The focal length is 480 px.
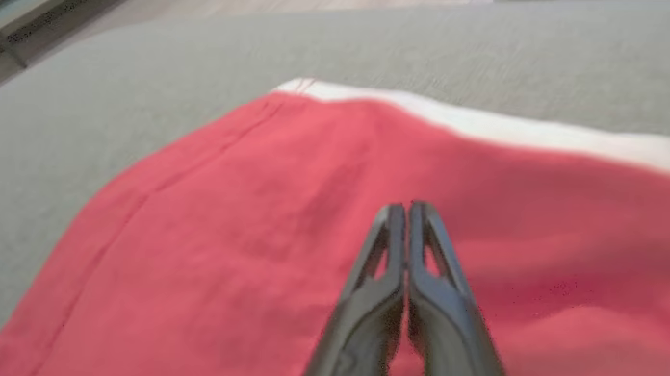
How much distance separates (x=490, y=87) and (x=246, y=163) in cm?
12.0

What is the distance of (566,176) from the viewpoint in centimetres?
9.9

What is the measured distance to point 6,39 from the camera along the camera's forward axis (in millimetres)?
1744

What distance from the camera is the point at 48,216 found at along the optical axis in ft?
0.817

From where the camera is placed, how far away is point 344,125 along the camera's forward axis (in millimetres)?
143

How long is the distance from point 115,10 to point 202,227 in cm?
209.5

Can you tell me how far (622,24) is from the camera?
217mm

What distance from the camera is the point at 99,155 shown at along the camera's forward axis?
10.95 inches

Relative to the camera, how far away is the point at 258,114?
163 millimetres

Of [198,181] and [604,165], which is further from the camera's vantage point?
[198,181]

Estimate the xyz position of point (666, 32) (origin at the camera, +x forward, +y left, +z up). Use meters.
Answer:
(0.200, -0.154, 0.073)

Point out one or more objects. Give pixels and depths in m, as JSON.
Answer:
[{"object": "red cloth", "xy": [218, 259], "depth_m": 0.122}]

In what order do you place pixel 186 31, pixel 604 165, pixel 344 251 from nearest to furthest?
1. pixel 604 165
2. pixel 344 251
3. pixel 186 31

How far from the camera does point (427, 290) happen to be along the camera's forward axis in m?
0.077

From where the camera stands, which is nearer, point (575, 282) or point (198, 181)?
point (575, 282)

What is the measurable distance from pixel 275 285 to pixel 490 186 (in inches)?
2.20

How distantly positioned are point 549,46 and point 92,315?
8.38 inches

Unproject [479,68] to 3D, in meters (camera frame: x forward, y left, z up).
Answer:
(0.221, -0.070, 0.058)
